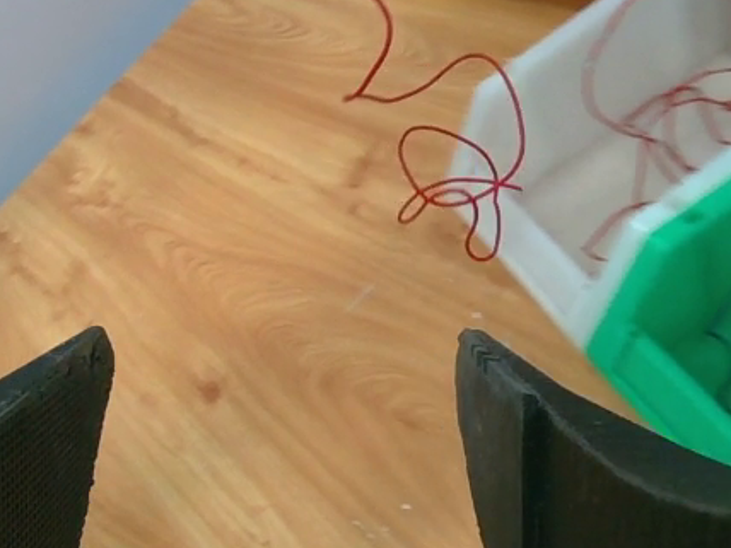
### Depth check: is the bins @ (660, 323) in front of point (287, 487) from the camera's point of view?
Yes

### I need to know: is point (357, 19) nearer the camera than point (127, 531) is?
No

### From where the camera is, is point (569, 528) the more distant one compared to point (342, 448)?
No

